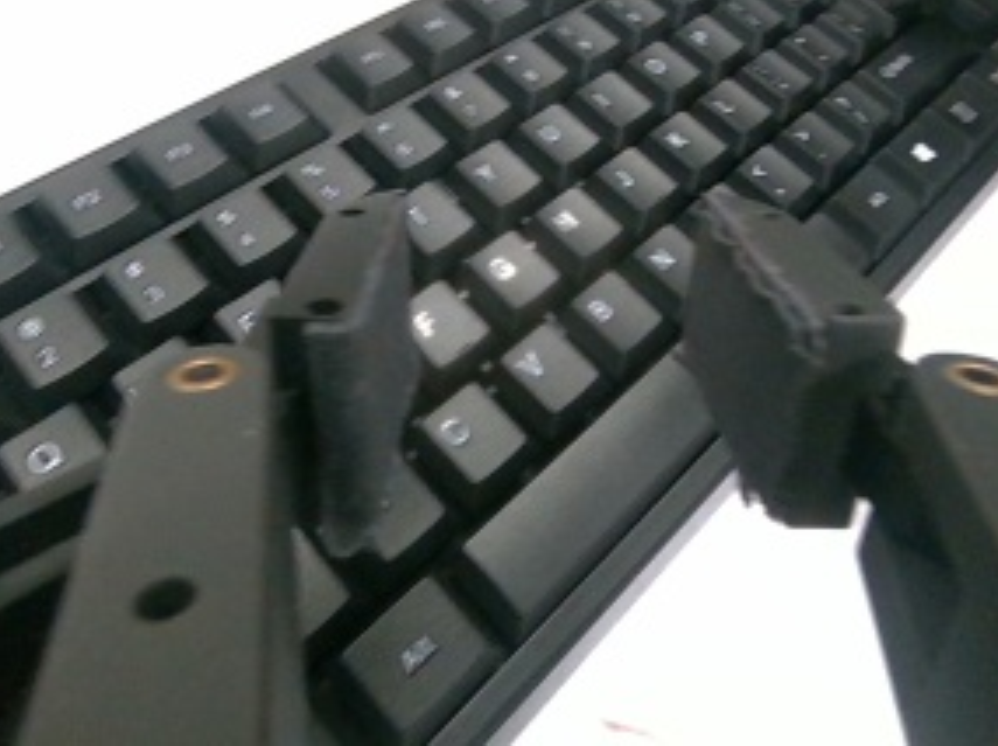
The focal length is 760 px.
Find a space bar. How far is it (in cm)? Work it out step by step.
Position in the image: (544, 541)
Edges: (554, 462), (624, 531)
Apparent span = √((624 - 554)² + (531 - 462)²) = 98 px
Physical span ≈ 1.6 cm
Depth = focal length · physical span / apparent span = 760 · 1.6 / 98 = 12.4 cm
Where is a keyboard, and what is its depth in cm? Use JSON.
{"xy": [698, 47], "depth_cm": 18.9}
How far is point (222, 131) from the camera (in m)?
0.15
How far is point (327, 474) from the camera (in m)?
0.09
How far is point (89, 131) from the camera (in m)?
0.17
